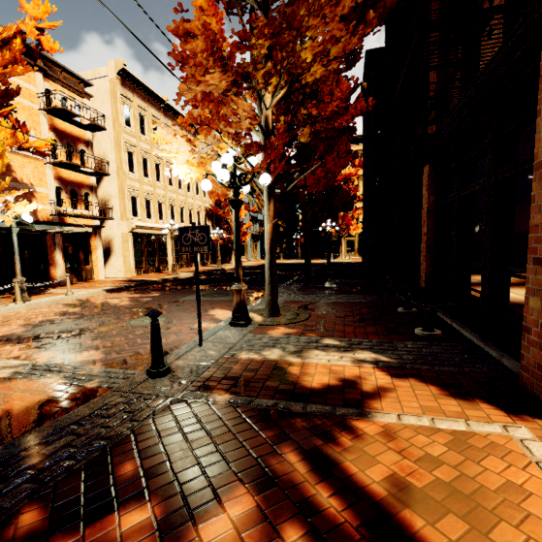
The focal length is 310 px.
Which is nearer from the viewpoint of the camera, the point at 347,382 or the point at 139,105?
the point at 347,382

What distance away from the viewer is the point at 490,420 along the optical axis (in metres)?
2.89

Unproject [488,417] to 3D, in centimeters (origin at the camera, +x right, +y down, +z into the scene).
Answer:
(204, 138, 295)

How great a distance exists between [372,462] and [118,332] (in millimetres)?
6132

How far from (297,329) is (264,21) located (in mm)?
4926

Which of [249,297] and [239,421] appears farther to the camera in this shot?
[249,297]

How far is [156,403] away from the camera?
3209 millimetres

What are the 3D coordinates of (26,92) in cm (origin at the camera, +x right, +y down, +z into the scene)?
(-1212, -880, 1527)

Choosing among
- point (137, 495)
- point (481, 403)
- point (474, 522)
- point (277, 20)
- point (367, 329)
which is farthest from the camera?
point (367, 329)

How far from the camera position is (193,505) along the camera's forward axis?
1.91 metres

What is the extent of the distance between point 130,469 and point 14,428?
5.67 ft

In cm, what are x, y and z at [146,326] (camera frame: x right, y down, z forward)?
(-298, 133, 725)

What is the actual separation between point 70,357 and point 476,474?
18.9 feet

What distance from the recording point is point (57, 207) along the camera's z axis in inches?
654

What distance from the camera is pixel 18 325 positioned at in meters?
7.68

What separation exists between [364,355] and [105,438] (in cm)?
346

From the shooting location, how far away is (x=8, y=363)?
4.89 metres

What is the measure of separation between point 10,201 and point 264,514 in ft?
39.4

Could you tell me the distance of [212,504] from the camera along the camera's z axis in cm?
192

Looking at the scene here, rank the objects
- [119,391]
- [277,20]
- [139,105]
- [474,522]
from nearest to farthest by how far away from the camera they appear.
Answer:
[474,522] → [119,391] → [277,20] → [139,105]

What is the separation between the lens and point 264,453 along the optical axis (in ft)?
7.91

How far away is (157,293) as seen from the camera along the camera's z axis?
42.9ft
